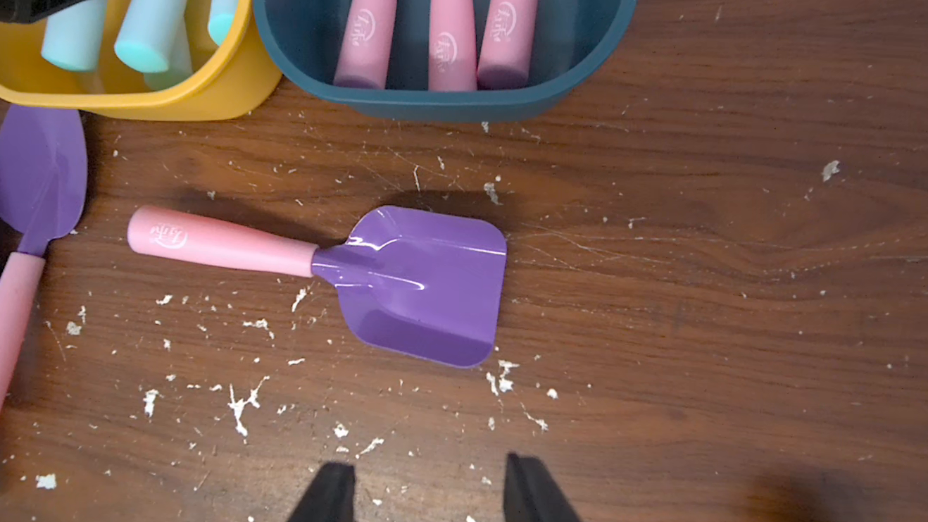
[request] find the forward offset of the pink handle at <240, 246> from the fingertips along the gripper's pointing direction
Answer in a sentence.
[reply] Ignoring sideways offset, the pink handle at <240, 246> is ahead of the fingertips along the gripper's axis by 165 mm.
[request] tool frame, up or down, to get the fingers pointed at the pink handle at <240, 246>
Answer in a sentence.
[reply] In the gripper's frame, pointing straight at the pink handle at <240, 246> requires the gripper to move down.
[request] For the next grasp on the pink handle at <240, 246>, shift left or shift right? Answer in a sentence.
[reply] The lateral correction needed for the pink handle at <240, 246> is to the left.
